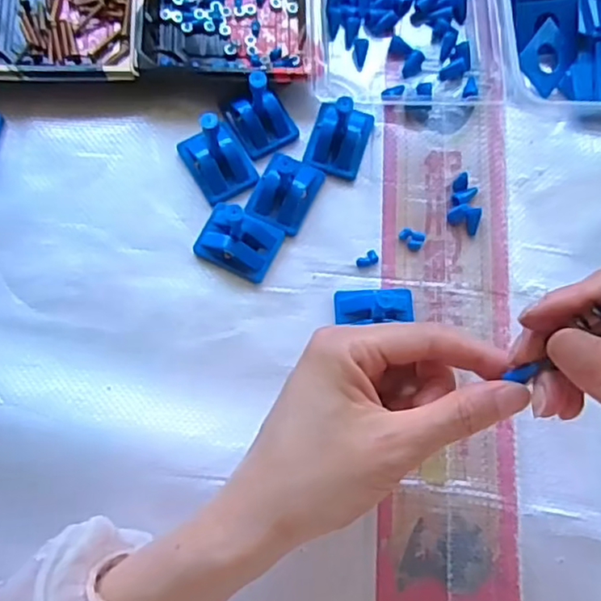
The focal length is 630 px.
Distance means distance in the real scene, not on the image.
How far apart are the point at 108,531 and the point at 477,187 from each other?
0.913ft

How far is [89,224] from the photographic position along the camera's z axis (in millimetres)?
372

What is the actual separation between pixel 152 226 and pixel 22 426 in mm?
132

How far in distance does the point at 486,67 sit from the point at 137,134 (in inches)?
8.69

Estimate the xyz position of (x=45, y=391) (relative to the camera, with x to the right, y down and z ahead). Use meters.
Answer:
(-0.138, 0.050, 0.343)

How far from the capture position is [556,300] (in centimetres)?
23.5

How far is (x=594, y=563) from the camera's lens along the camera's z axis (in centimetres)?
32.9

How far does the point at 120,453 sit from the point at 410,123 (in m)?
0.261

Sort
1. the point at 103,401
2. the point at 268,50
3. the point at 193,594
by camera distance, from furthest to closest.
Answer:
the point at 268,50 > the point at 103,401 > the point at 193,594

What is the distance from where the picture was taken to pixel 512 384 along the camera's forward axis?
10.09 inches

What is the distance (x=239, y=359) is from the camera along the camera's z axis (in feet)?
1.166

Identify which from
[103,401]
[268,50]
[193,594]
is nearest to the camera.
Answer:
[193,594]

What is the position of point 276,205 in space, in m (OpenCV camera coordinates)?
(-0.014, -0.054, 0.367)

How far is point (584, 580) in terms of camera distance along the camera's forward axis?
1.072 ft

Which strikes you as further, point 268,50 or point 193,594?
point 268,50

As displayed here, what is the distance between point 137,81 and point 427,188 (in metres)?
0.185

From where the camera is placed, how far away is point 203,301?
363mm

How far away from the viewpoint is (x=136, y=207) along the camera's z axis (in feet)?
1.232

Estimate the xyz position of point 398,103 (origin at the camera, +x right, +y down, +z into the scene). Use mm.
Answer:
(61, -122, 398)

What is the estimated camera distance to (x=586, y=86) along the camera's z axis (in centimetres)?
39.4

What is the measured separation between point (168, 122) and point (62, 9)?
0.347 feet
